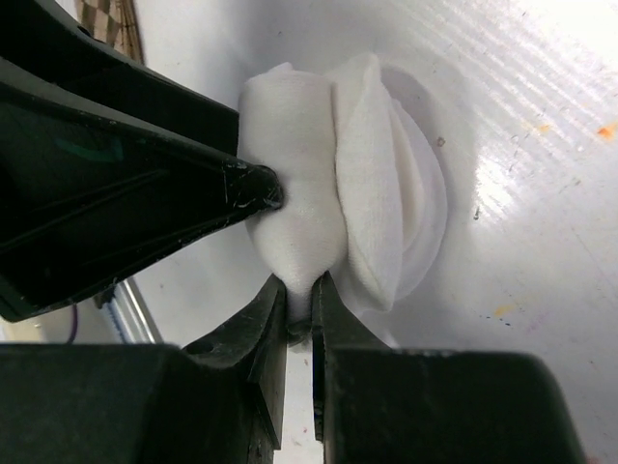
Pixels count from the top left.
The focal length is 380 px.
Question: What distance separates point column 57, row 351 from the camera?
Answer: It's 3.4 centimetres away.

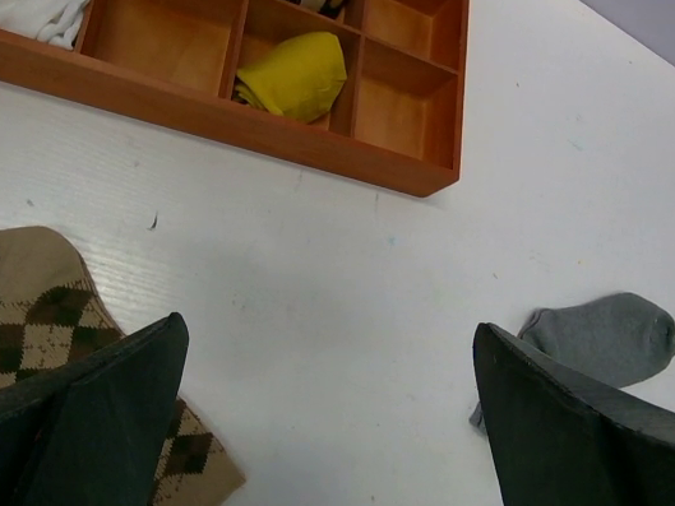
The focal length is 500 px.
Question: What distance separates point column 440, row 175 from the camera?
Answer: It's 36.7 centimetres away.

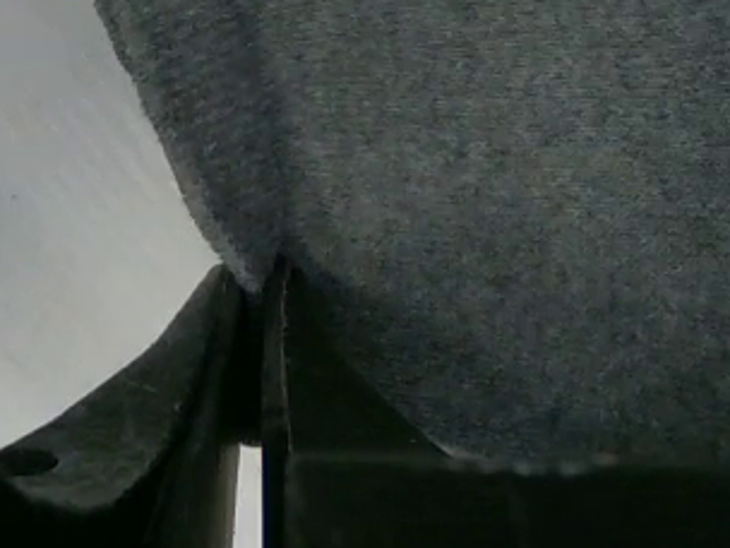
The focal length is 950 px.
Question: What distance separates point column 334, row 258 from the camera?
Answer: It's 14.3 centimetres away.

